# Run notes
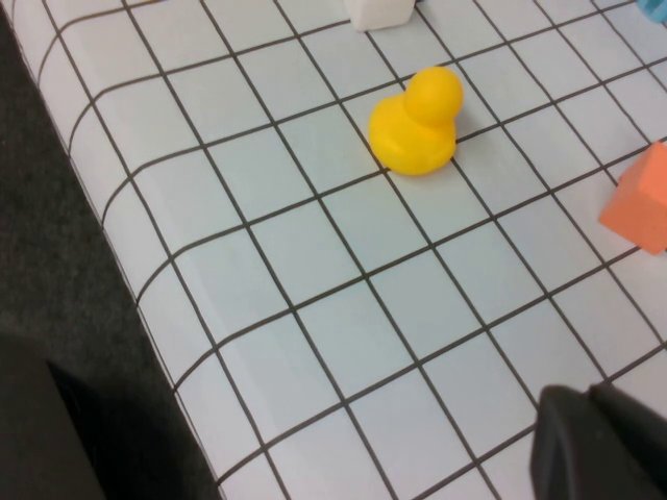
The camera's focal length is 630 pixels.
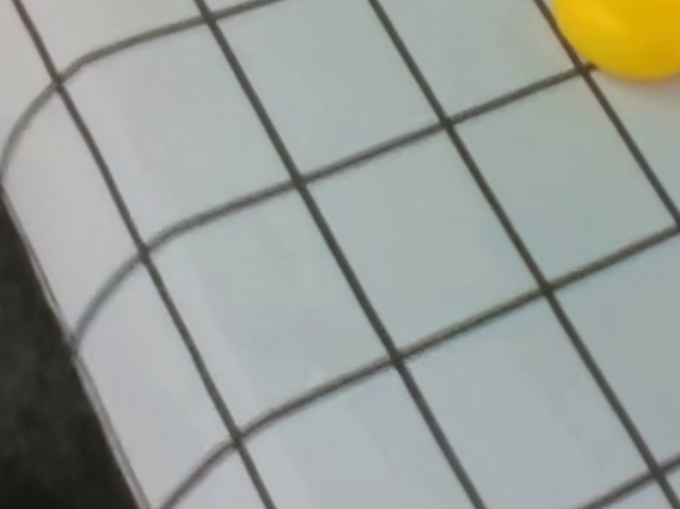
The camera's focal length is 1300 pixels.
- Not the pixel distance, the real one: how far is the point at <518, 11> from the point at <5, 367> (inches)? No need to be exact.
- Looks like 35 inches.
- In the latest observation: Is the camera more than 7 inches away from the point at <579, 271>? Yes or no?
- yes
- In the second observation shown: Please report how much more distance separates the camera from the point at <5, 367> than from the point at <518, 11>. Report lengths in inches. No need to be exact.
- 31 inches behind.
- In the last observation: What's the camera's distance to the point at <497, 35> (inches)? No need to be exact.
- The camera is 16 inches from the point at <497, 35>.
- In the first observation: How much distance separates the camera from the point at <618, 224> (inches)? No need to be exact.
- It's roughly 16 inches from the lens.
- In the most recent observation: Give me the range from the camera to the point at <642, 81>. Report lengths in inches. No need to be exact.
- Approximately 16 inches.
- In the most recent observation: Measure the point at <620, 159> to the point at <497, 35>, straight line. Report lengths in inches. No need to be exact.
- The distance is about 2 inches.
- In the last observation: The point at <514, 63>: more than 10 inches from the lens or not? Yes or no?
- yes
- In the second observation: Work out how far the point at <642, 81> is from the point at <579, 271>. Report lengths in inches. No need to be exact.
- Estimated: 3 inches.
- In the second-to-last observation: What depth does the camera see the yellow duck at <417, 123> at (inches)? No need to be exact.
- Looks like 15 inches.
